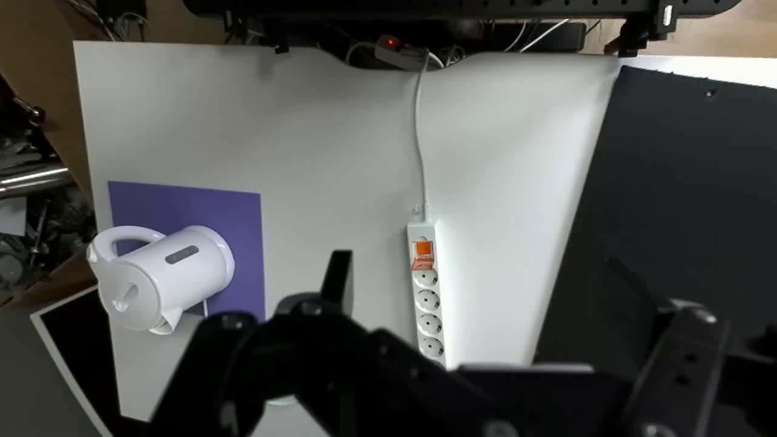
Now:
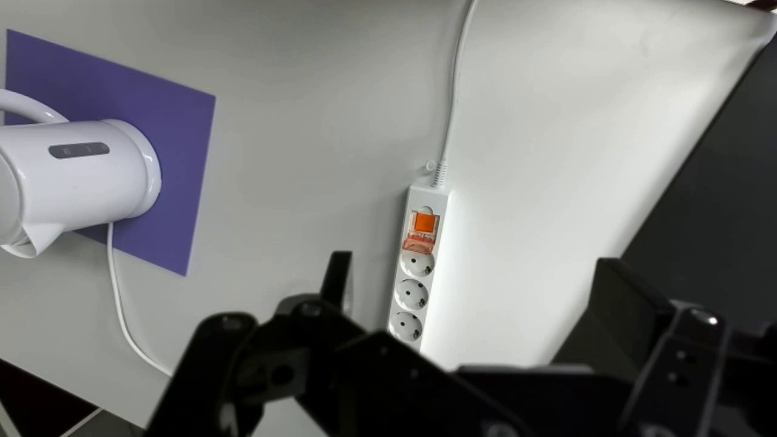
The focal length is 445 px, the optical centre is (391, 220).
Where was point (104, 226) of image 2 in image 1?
[201, 303]
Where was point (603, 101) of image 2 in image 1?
[522, 136]
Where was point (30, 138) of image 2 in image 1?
[153, 254]
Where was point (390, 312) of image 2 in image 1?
[417, 317]
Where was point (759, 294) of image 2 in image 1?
[672, 242]
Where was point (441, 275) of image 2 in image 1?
[446, 281]
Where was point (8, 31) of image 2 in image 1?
[109, 182]
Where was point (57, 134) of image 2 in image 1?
[166, 247]
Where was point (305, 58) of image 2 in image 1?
[314, 154]
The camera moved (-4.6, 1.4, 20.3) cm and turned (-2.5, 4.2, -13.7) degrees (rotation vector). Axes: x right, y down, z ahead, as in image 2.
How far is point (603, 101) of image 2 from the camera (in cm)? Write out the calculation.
Match in image 1: (522, 136)
Lens distortion: small
Without the rotation = (522, 136) rotated by (2.5, -4.2, 13.7) degrees = (506, 147)
Parallax in x = 506 - 603 = -97 px
Pixels from centre = 506 - 391 = 115 px
Depth = (focal length * move right - pixels from centre * move ahead) / parallax = (445 * (-4.6) - 115 * 20.3) / (-97) = (-2047 - 2334.5) / (-97) = -4381.5 / (-97) = 45.2 cm
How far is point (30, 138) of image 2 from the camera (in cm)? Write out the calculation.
Match in image 1: (153, 254)
Lens distortion: small
Without the rotation = (153, 254) rotated by (2.5, -4.2, 13.7) degrees = (110, 172)
Parallax in x = 110 - 30 = 80 px
Pixels from centre = 110 - 391 = -281 px
Depth = (focal length * move right - pixels from centre * move ahead) / parallax = (445 * (-4.6) - (-281) * 20.3) / 80 = (-2047 - (-5704.3)) / 80 = 3657.3 / 80 = 45.7 cm
